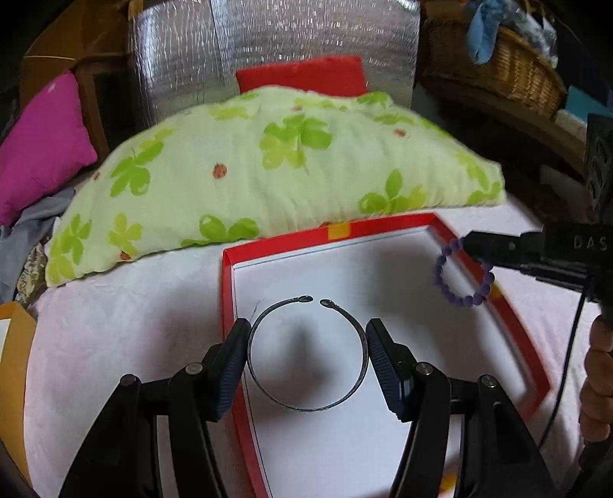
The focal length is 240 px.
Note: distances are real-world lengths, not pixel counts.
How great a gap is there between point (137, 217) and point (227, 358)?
0.25 m

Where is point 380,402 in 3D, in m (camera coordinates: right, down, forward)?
(0.057, 0.106, 0.150)

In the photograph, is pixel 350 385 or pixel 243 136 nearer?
pixel 350 385

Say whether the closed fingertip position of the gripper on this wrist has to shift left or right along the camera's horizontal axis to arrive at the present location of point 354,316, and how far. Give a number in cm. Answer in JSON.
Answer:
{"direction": "right", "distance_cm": 4.3}

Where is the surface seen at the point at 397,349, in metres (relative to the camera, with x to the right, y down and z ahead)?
(0.038, 0.036, 0.088)

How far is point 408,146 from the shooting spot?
279mm

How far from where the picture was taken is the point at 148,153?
247 millimetres

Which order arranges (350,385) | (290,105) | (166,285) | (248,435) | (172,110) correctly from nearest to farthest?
(248,435), (350,385), (166,285), (290,105), (172,110)

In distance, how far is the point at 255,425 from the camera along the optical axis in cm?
14.1

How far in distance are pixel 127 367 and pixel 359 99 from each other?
69.6 cm

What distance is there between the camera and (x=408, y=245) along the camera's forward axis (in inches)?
10.34

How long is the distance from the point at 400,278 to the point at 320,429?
0.537ft

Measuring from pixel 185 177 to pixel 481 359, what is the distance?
374 mm

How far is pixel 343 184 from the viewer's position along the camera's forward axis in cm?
27.8

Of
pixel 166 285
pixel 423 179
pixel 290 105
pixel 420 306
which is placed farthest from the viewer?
pixel 290 105

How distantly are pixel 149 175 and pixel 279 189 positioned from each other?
0.17 m

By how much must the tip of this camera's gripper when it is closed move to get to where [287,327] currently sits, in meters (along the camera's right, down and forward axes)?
(-0.016, 0.021, 0.067)

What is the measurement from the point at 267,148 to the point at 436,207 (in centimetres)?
27.7

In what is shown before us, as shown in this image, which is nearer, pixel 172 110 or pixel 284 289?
pixel 284 289

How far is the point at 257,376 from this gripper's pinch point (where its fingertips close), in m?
0.08

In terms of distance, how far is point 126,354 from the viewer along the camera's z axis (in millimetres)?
175

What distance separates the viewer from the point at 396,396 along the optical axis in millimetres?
70

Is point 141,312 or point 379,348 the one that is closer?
point 379,348

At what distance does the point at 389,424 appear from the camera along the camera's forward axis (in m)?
0.14

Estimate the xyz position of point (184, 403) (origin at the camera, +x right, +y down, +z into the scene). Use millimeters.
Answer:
(-38, 44, 56)

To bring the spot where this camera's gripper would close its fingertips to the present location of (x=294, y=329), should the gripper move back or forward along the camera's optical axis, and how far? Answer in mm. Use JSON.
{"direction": "forward", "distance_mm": 65}

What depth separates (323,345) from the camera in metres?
0.19
